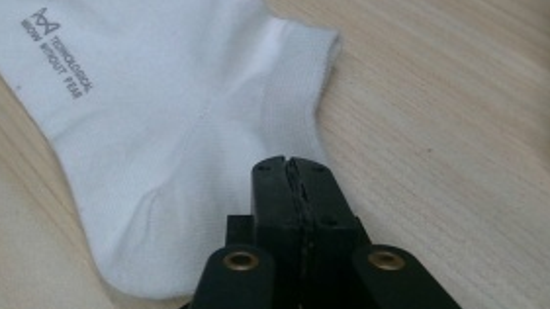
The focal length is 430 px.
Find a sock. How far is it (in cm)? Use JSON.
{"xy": [165, 81], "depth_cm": 12.2}
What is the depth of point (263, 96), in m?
0.113
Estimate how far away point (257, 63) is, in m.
0.122
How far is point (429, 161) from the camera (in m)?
0.119
